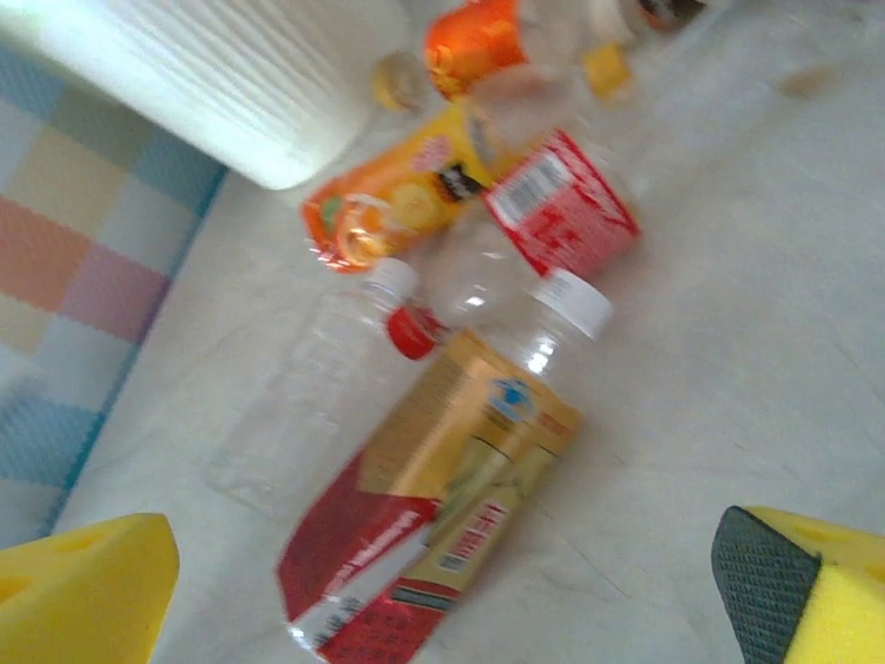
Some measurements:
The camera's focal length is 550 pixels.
To slide the red cap at pixel column 412, row 334 away from the red-labelled bottle at pixel column 564, row 208, which way do I push it, left or right, from the camera's view? Return JSON.

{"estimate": "left"}

Reading the image line by line, starting at the top like a page of text, which of the flattened red-and-yellow bottle at pixel column 443, row 524 or the red-labelled bottle at pixel column 564, row 208 comes later? Return JSON.

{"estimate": "the flattened red-and-yellow bottle"}

Swiping the red-labelled bottle at pixel column 564, row 208 away from the gripper: left or right, from the camera's view? Return JSON.

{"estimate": "right"}

